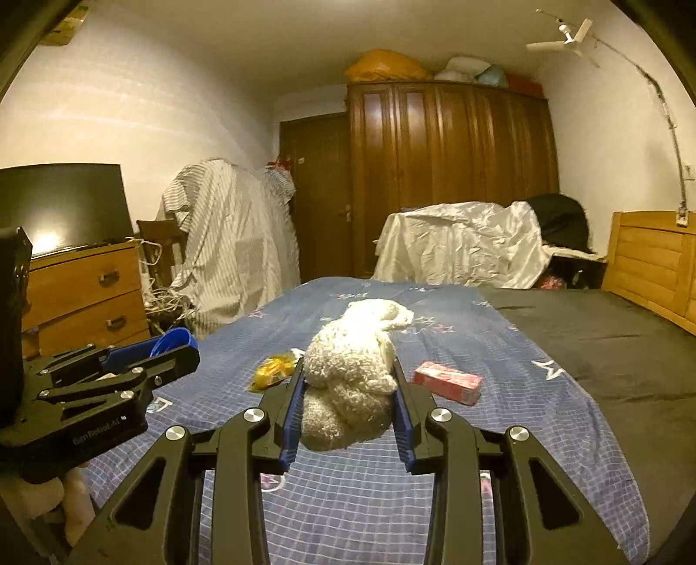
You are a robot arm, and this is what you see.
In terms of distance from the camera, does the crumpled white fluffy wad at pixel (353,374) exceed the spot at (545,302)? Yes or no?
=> no
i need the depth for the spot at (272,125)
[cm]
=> 255.6 centimeters
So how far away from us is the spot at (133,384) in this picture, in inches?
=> 4.2 inches
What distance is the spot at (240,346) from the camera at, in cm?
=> 63.4 centimeters
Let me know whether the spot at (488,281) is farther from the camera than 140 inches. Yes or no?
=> no
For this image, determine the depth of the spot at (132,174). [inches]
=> 41.7 inches
